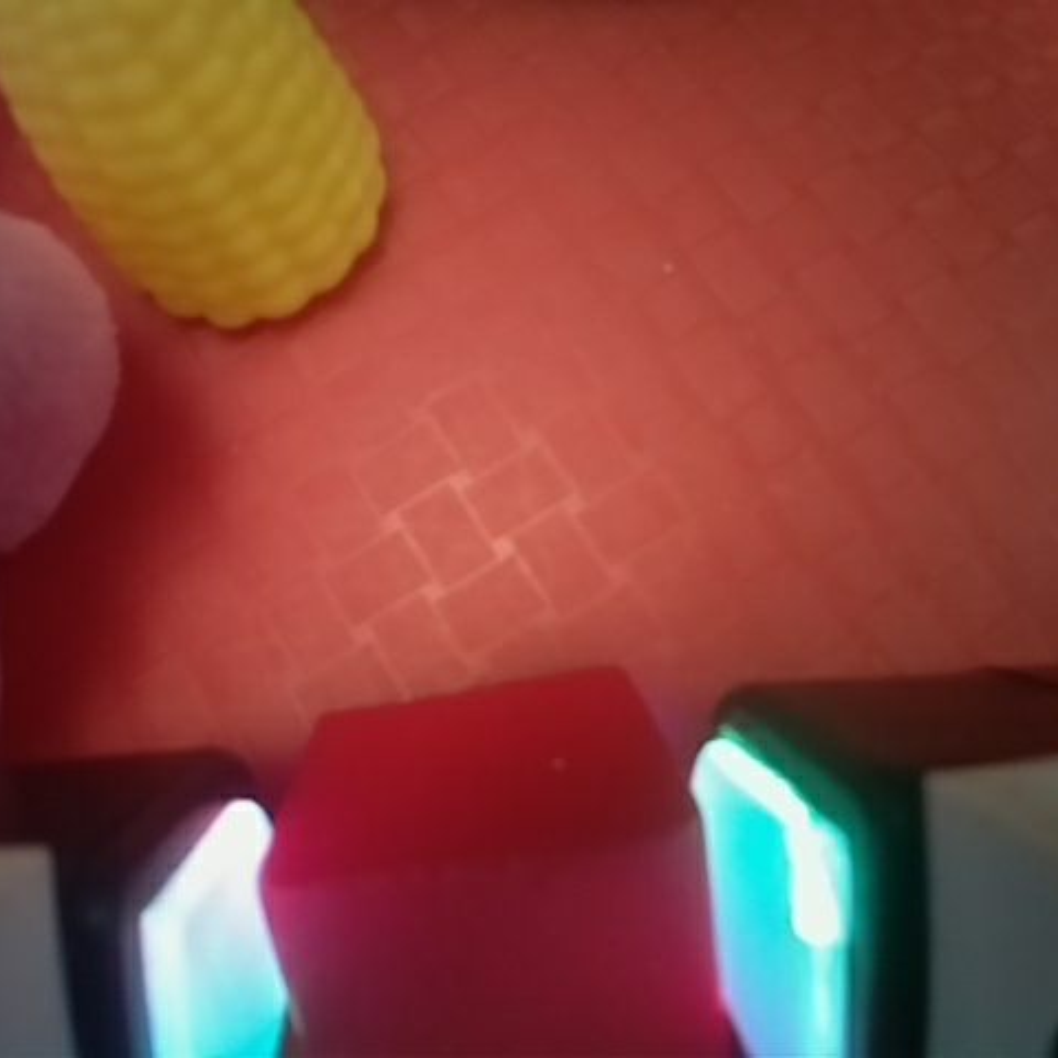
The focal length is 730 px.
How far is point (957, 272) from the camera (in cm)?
7.9
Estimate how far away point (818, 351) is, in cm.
7.8
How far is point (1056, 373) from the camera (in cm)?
7.6
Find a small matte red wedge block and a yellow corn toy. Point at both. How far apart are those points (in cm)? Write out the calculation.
Small matte red wedge block: pixel (477, 882), depth: about 4.5 cm
Yellow corn toy: pixel (190, 144), depth: about 5.8 cm
Gap across the image: about 5.9 cm
Depth gap = 5.8 - 4.5 = 1.3 cm
Total distance = sqrt(gap across the image^2 + depth gap^2) = sqrt(5.9^2 + 1.3^2) = 6.0 cm
